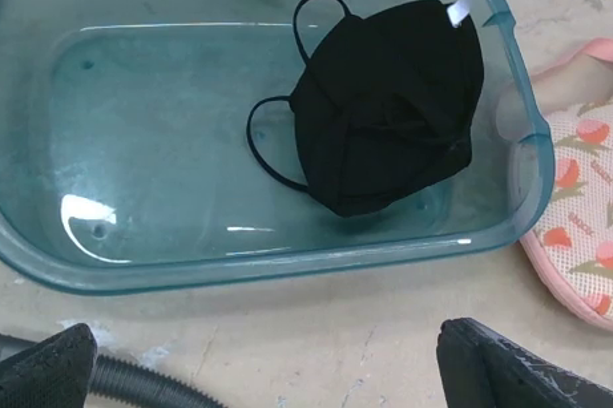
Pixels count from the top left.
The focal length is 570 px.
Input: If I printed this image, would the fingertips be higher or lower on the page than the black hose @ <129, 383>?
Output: In the image, the fingertips appear higher than the black hose @ <129, 383>.
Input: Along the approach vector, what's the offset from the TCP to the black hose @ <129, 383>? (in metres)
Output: Around 0.080 metres to go.
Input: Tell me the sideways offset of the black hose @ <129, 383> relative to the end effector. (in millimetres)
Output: From here, 95 millimetres left.
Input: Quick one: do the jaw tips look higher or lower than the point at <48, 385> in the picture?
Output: The jaw tips are higher in the picture.
